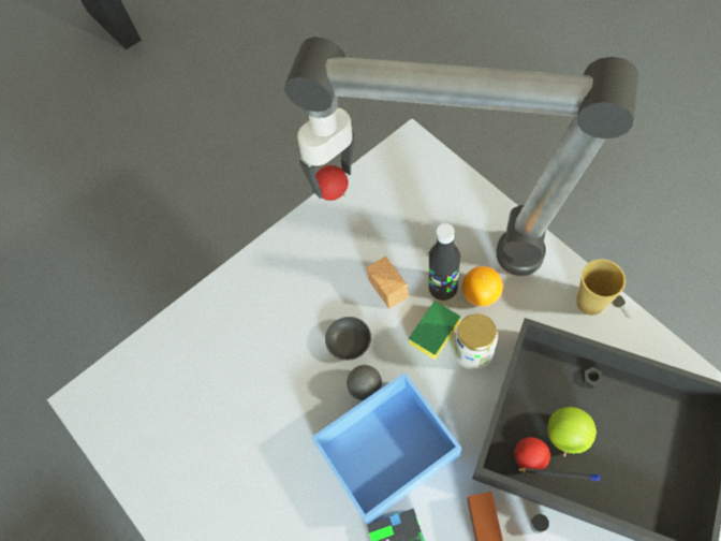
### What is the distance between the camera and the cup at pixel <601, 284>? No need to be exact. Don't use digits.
One hundred thirty centimetres

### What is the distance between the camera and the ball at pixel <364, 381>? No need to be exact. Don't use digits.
One hundred twenty-two centimetres

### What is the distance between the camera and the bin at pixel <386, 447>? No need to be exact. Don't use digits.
One hundred twenty-three centimetres

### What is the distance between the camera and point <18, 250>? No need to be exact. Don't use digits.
Two hundred forty-five centimetres

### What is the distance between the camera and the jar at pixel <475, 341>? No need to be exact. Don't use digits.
One hundred eighteen centimetres

